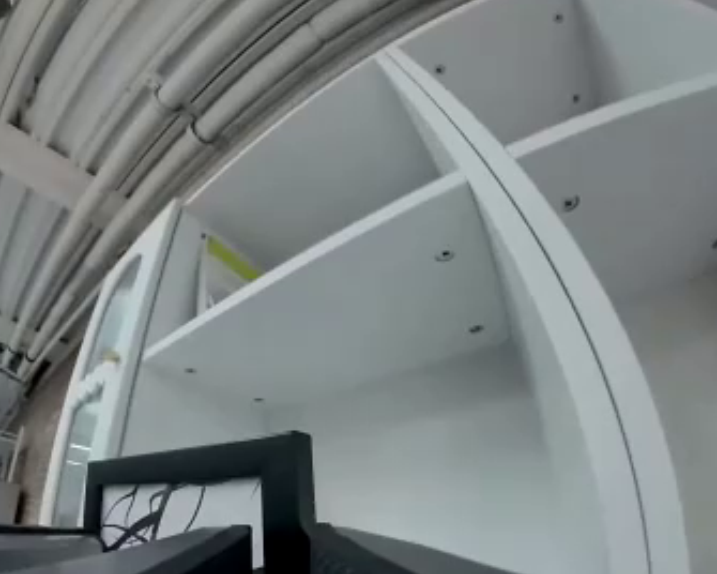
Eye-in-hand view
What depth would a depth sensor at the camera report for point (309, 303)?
Approx. 11.2in
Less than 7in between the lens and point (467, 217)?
No
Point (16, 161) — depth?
Approx. 37.0in
